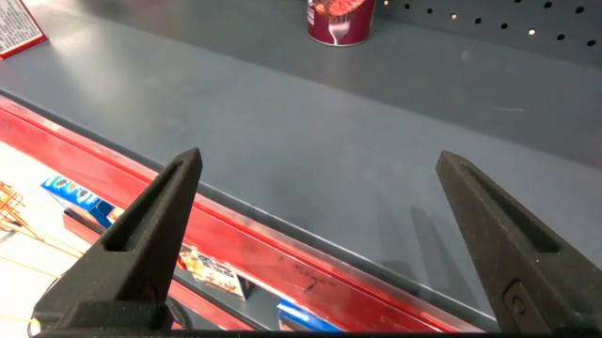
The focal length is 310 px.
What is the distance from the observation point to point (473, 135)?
0.787 feet

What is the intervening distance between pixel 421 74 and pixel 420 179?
0.134 meters

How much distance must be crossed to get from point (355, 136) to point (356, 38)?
0.161m

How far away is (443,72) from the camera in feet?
0.972

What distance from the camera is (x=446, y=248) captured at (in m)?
0.176

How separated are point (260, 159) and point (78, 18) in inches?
13.19

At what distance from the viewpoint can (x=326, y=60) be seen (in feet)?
1.013

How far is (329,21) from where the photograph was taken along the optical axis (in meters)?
0.324

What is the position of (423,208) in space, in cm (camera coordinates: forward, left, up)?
(19.4, -7.8, -2.6)

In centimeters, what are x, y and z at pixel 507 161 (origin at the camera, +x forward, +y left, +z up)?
(22.2, -15.1, 0.5)

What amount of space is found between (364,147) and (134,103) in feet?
0.648

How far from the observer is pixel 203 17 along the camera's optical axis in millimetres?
375

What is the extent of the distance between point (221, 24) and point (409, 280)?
339 mm

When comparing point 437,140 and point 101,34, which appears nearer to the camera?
point 437,140

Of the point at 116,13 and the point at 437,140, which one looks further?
the point at 116,13

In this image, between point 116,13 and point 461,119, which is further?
point 116,13

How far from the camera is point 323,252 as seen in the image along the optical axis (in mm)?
174

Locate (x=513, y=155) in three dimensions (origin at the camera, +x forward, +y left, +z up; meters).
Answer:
(0.227, -0.158, 0.010)

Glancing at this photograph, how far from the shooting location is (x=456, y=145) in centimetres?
23.1

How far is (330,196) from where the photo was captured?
0.200 meters

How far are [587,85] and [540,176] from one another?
0.144 meters
